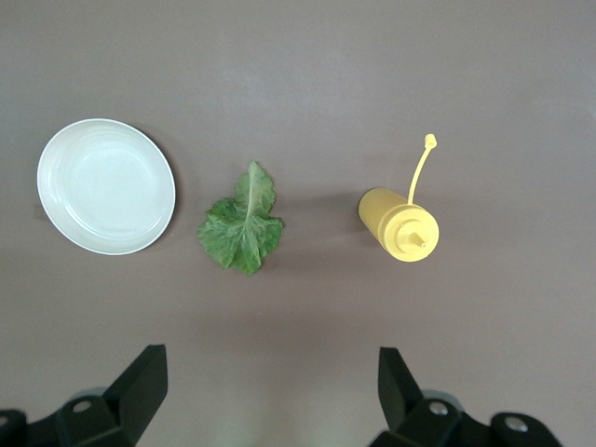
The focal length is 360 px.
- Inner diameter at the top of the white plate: 185 millimetres
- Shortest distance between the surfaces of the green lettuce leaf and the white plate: 44 millimetres
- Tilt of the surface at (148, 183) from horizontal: 3°
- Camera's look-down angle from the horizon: 77°
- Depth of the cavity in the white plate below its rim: 18 millimetres
